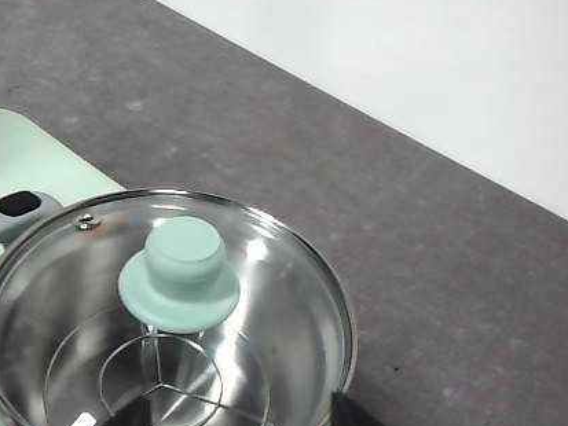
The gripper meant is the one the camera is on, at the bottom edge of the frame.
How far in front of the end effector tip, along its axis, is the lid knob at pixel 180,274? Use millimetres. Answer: Approx. 111 mm.
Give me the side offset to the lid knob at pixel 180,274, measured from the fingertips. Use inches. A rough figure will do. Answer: 1 in left.
